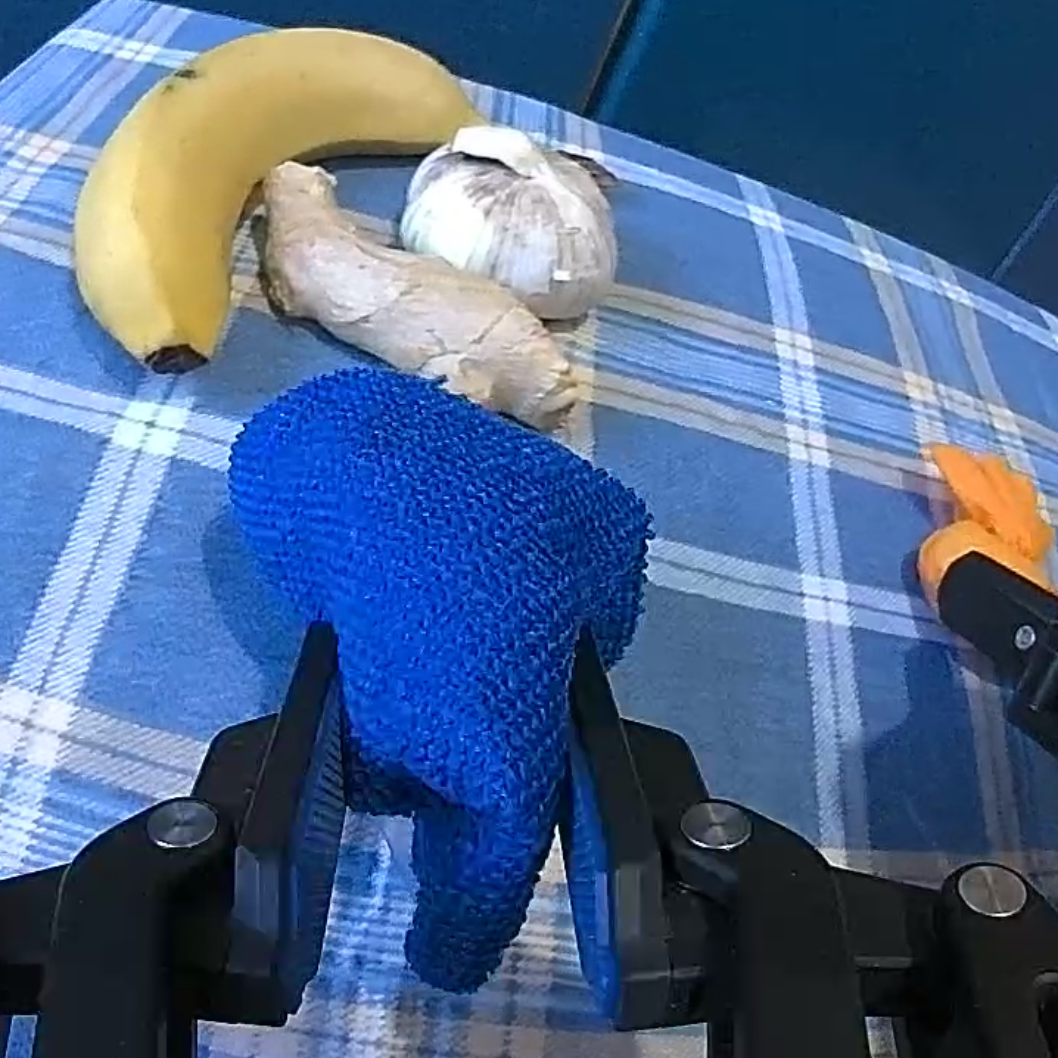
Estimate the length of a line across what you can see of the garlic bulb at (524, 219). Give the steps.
Physical size: about 5.4 cm
Endpoints: (418, 165), (615, 266)
Apparent size = sqrt((615 - 418)^2 + (266 - 165)^2) = 221 px
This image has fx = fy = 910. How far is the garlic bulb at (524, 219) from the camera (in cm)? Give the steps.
Distance from the camera = focal length * physical size / apparent size = 910 * 5.4 / 221 = 22.2 cm
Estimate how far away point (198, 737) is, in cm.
14.0
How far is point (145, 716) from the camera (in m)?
0.139
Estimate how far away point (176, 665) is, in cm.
14.7
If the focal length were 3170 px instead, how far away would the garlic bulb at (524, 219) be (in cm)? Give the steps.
Distance from the camera = focal length * physical size / apparent size = 3170 * 5.4 / 221 = 77.5 cm
